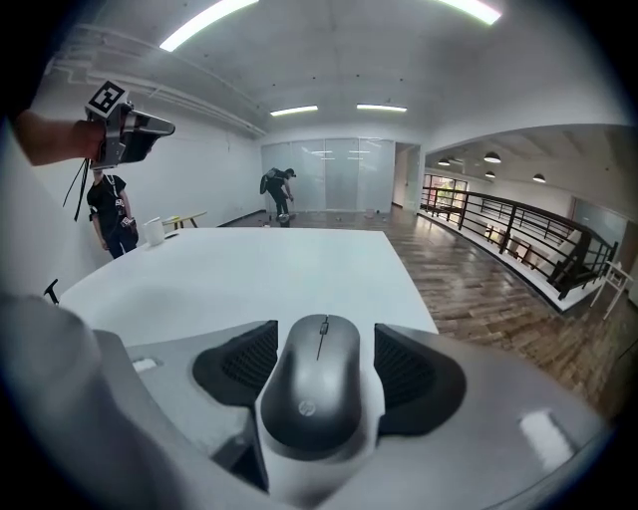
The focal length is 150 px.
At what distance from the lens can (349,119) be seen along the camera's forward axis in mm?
3466

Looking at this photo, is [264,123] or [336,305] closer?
[336,305]

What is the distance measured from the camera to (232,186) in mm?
3526

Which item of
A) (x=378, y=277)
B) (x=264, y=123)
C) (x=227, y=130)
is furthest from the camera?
(x=264, y=123)

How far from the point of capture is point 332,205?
468.2 cm

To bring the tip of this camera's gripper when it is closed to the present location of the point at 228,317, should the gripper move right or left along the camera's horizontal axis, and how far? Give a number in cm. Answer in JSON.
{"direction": "left", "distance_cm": 10.7}

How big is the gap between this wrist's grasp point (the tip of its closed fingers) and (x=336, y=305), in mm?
85

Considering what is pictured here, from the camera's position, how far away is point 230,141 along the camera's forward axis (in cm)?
309.9

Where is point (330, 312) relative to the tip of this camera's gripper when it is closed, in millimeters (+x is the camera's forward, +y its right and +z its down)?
(69, 18, 18)

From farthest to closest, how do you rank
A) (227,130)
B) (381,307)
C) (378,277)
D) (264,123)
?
1. (264,123)
2. (227,130)
3. (378,277)
4. (381,307)

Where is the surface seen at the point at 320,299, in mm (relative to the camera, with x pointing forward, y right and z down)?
(196, -1, 61)

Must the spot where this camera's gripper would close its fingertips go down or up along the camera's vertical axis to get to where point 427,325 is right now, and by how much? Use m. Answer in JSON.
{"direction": "down", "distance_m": 0.031}

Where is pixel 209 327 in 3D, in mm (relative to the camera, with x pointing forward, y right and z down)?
(145, -132, 87)

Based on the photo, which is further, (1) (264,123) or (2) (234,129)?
(1) (264,123)

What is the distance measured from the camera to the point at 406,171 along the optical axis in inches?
177.43

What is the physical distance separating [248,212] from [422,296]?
4757 millimetres

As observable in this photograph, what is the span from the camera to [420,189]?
13.002 ft

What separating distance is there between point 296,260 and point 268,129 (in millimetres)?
5604

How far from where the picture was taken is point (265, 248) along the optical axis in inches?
13.06

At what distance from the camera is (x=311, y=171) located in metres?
4.337

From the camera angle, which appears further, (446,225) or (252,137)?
(252,137)

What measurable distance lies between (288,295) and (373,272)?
0.470 ft

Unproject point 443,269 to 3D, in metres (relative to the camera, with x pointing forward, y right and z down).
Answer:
(1.476, 1.425, 0.183)

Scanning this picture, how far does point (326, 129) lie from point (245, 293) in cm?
512.1

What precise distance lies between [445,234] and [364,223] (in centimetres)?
174.7

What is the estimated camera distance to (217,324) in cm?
15.0

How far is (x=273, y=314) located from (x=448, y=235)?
3539 mm
